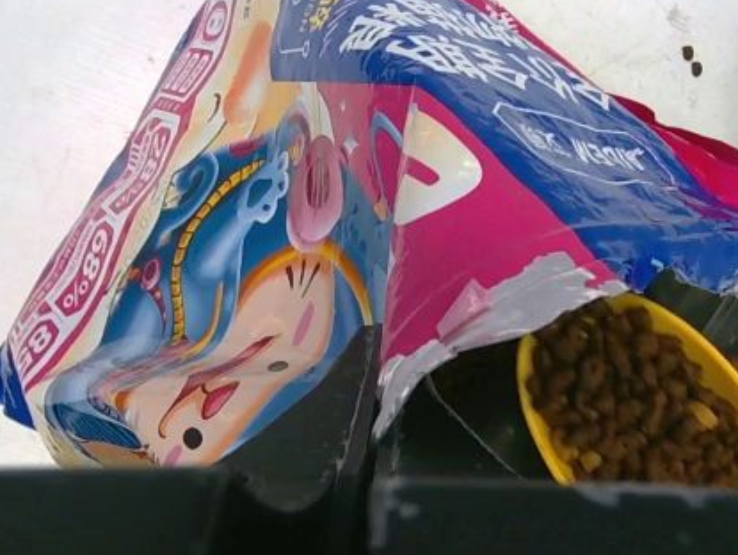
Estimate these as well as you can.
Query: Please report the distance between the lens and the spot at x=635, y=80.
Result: Roughly 45 cm.
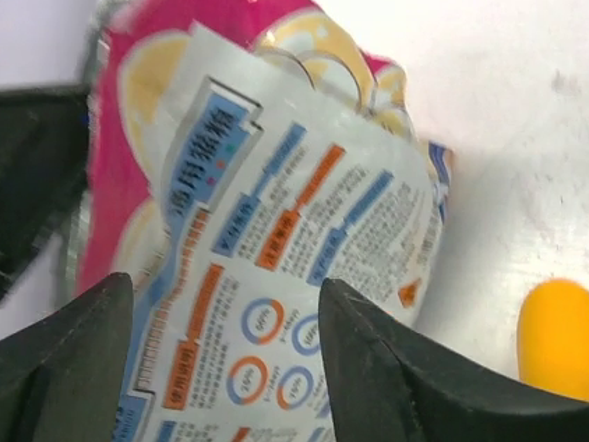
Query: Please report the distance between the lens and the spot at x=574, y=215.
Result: Roughly 38 cm.
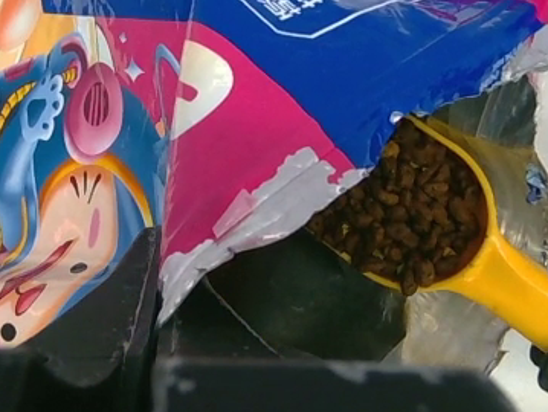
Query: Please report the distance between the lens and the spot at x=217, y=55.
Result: Roughly 13 cm.
